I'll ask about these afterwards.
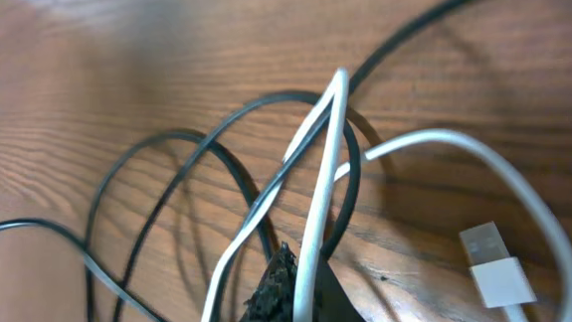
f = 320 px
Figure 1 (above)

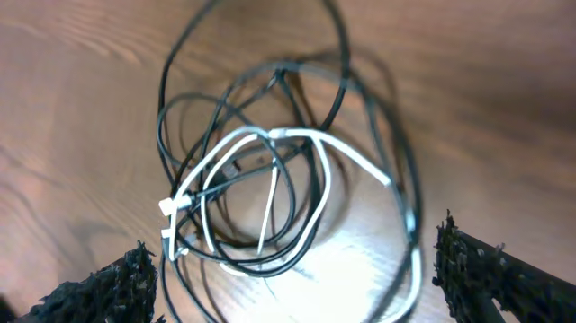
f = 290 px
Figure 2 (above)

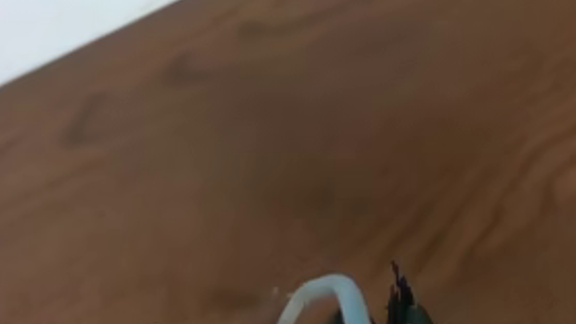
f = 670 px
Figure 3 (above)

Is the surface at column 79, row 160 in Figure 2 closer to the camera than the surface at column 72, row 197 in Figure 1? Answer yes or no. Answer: no
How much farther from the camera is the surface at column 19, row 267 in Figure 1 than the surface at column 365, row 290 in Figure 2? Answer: 12.6 centimeters
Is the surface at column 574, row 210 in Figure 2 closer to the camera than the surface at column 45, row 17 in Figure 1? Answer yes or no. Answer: yes
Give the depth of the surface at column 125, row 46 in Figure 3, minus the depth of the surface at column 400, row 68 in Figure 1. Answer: 45.8 centimeters
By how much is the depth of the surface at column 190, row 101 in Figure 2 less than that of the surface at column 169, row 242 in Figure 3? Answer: 19.8 centimeters
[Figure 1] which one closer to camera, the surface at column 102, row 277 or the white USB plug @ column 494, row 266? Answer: the white USB plug @ column 494, row 266
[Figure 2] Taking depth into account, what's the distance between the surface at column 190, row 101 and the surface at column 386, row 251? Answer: about 22.4 centimeters
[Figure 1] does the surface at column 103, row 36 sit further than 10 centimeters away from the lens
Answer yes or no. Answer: yes
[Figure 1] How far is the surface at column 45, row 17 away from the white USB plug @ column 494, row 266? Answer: about 54.0 centimeters
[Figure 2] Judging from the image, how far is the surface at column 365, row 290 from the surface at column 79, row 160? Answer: about 36.8 centimeters
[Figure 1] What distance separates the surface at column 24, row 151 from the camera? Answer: about 37.9 centimeters
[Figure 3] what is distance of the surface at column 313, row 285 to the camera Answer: about 43.5 centimeters
